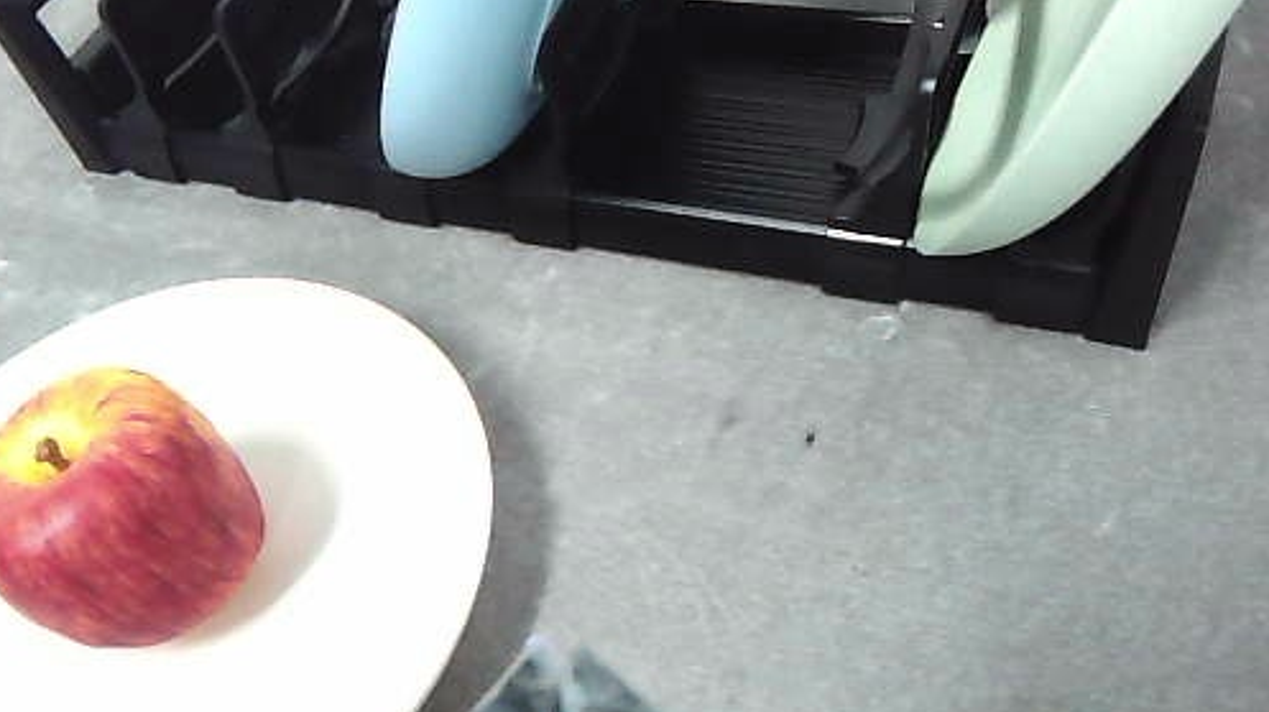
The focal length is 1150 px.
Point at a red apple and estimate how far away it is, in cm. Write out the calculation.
Location: (108, 504)
Edge pixels: (11, 414), (211, 614)
Size in pixels = √((211 − 11)² + (614 − 414)²) = 283 px
Physical size ≈ 7.4 cm
Distance = focal length × physical size ÷ size in pixels = 1150 × 7.4 ÷ 283 = 30.1 cm
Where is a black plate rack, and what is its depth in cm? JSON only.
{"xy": [744, 131], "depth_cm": 40.2}
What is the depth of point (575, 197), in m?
0.38
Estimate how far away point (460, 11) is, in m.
0.28
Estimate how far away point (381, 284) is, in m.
0.40
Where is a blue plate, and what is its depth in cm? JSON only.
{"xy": [491, 3], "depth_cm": 28.3}
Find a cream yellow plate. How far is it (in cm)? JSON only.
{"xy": [361, 435], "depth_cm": 35.2}
